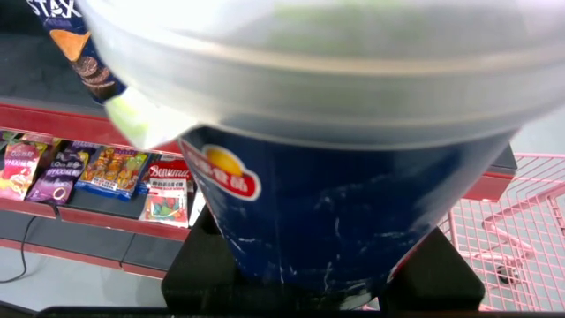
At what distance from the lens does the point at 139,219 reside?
2.388 ft

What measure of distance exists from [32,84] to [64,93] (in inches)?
2.32

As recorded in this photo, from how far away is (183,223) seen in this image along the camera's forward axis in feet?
2.366

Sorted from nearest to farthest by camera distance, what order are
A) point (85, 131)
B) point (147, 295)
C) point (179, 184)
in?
point (85, 131), point (179, 184), point (147, 295)

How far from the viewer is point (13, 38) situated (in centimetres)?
48.0

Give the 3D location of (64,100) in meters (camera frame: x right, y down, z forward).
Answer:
(-0.292, -0.081, 0.388)

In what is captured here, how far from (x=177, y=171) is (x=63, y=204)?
1.022 feet

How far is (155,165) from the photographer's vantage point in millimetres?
771

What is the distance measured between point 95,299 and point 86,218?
494 mm

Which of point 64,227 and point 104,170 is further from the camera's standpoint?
point 64,227

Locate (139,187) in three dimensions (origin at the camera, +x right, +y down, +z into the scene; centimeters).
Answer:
(-37.5, 7.4, 76.5)

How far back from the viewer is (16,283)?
3.561 feet

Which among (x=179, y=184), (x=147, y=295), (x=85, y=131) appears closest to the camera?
(x=85, y=131)

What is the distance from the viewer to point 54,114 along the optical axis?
376 millimetres

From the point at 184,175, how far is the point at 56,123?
0.377 metres

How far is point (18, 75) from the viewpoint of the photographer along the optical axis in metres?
0.423

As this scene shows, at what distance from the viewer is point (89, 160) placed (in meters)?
0.800

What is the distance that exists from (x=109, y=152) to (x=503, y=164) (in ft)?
2.851

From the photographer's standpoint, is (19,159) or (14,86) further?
(19,159)

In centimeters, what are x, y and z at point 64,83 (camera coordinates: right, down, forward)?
(-31.0, -10.9, 40.9)

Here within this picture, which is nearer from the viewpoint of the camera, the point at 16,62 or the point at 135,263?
the point at 16,62

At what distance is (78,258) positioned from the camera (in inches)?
43.66

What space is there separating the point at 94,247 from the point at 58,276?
0.169m
